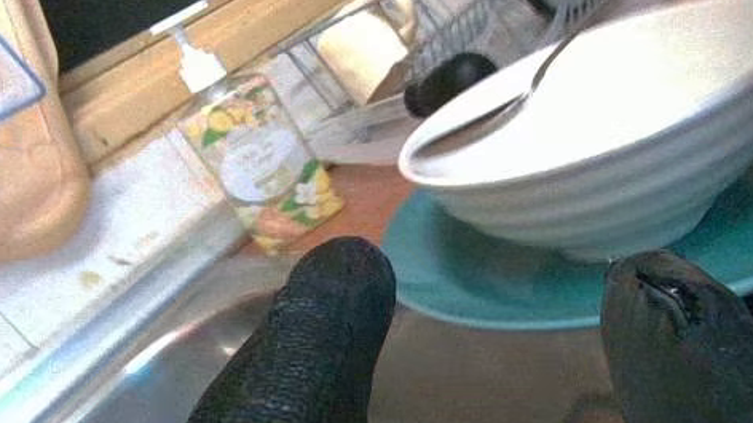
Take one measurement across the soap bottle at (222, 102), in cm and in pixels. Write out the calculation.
Actual size ≈ 17.6 cm
Opposite edges: (171, 25), (307, 230)
Size in pixels = √((307 − 171)² + (230 − 25)²) = 246 px
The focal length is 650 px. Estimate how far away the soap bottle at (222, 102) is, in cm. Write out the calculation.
Distance = focal length × actual size ÷ size in pixels = 650 × 17.6 ÷ 246 = 46.5 cm
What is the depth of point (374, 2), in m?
0.573
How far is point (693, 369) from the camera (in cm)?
7.0
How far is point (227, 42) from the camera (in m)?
0.611
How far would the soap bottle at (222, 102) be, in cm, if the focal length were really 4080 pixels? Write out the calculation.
Distance = focal length × actual size ÷ size in pixels = 4080 × 17.6 ÷ 246 = 291.9 cm
